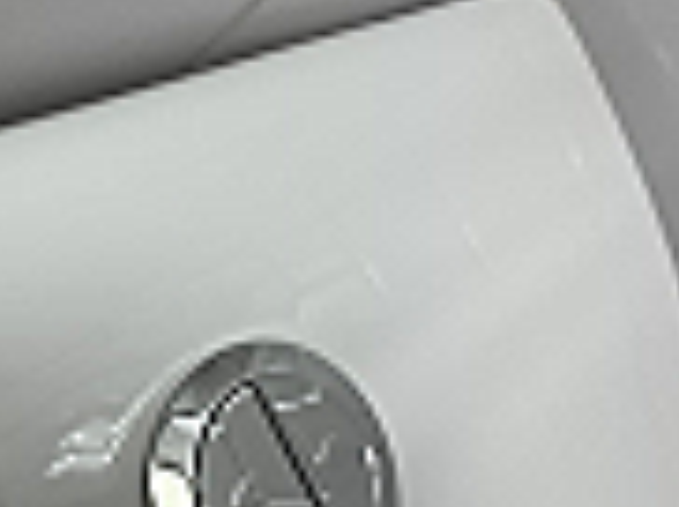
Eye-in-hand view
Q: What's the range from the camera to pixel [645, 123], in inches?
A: 13.4 inches
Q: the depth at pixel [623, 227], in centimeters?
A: 31.4 centimeters
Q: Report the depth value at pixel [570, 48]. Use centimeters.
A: 31.9 centimeters
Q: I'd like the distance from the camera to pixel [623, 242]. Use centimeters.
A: 31.5 centimeters
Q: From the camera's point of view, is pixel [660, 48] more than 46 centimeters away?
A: no
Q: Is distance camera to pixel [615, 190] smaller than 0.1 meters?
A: no
